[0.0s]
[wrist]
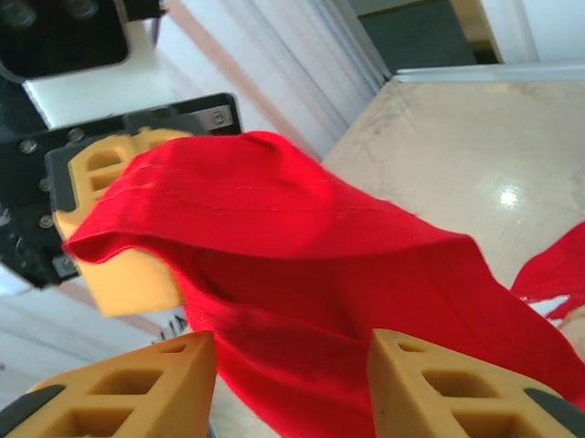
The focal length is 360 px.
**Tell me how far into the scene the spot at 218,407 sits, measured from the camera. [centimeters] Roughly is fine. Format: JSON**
{"result_cm": 55}

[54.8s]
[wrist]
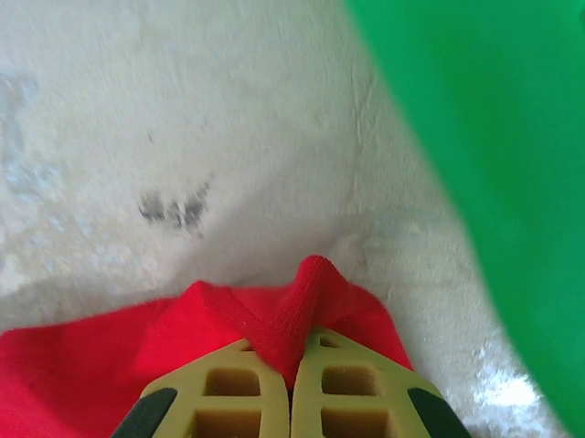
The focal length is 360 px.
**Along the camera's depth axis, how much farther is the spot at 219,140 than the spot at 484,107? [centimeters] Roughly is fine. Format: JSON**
{"result_cm": 2}

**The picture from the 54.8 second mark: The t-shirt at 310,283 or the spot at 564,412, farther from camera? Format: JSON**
{"result": "spot at 564,412"}

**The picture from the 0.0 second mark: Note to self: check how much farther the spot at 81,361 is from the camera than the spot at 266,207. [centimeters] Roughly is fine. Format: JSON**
{"result_cm": 65}

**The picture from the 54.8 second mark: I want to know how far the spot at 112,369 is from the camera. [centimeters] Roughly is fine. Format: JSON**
{"result_cm": 14}

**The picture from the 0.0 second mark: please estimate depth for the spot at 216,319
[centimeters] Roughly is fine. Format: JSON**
{"result_cm": 9}

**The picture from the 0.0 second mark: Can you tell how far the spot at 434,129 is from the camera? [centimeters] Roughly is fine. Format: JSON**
{"result_cm": 61}

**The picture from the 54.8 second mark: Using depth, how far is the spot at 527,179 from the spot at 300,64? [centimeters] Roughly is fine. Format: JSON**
{"result_cm": 8}

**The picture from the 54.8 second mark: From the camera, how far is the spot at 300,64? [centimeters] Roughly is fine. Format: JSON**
{"result_cm": 12}

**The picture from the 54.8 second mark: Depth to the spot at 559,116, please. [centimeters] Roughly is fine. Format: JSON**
{"result_cm": 11}

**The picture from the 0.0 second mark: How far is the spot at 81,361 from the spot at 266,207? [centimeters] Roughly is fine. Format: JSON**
{"result_cm": 84}

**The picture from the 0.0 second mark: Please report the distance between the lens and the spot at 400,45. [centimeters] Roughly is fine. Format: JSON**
{"result_cm": 246}

